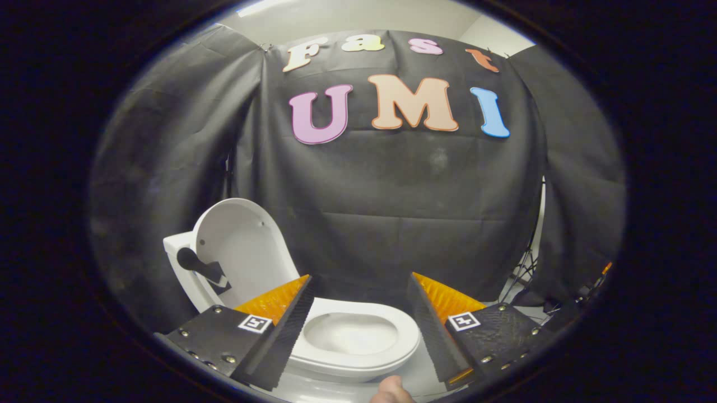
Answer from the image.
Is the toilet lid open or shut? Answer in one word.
Open
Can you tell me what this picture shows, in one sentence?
A fisheye view shows a two-jawed gripper in front of a white toilet, with black cloth hung behind it and colorful letters spelling "Fast UMI" on the cloth.
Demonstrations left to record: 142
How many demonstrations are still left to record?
There are 142 demonstrations left to record.
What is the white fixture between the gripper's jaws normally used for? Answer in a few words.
Going to the bathroom
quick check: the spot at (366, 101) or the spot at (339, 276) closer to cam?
spot at (366, 101)
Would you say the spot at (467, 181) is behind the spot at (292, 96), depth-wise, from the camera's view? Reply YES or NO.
NO
